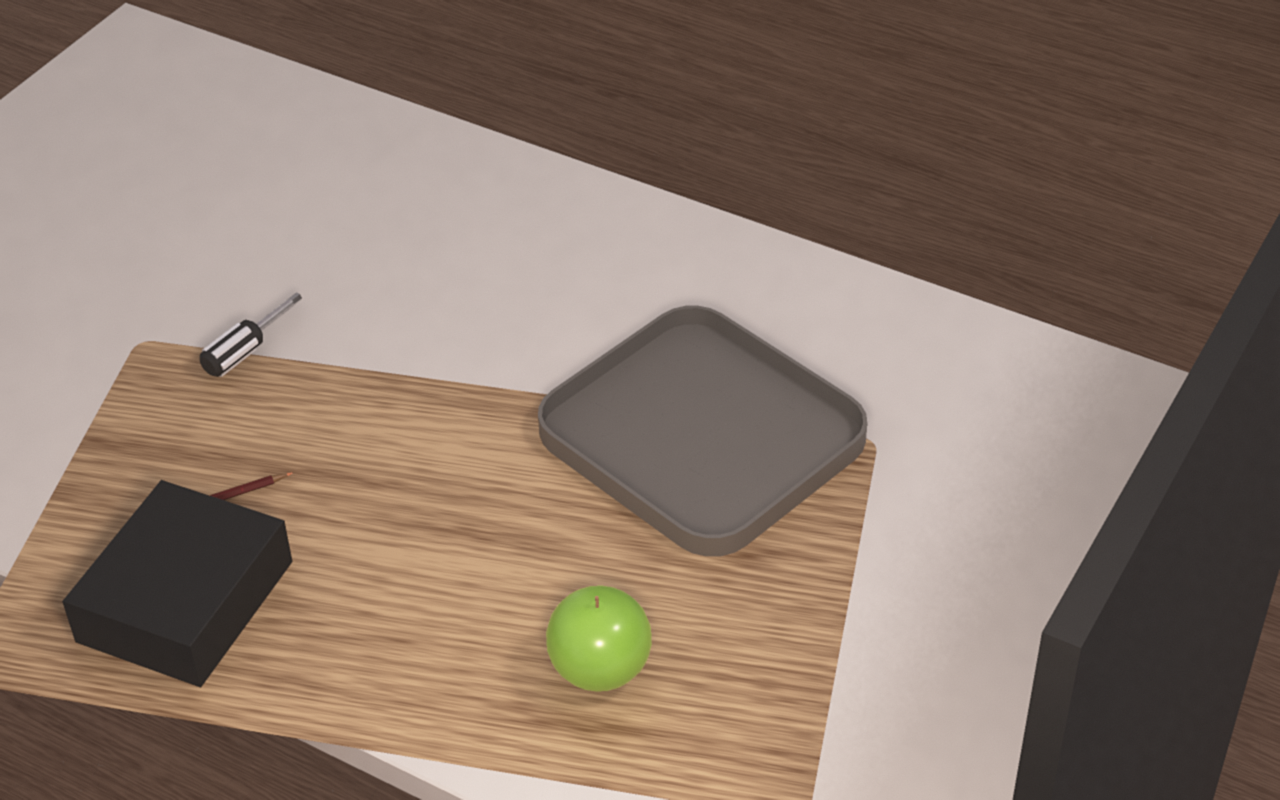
> How far back from the lens is the tray at pixel x=702, y=429, in m? Roughly is fine. Number only.
1.7
> The spot at x=161, y=735 or the box at pixel x=179, y=582: which one is nearer the camera?
box at pixel x=179, y=582
> depth check: the spot at x=651, y=355 beyond the spot at x=465, y=70? Yes or no?
No.
> Let me check the distance from the box at pixel x=179, y=582 to the tray at pixel x=702, y=429. (Unit: m) Roughly is fine. Number only.
0.4
> The spot at x=203, y=659 further away than the screwdriver at pixel x=240, y=341? Yes or no?
No.
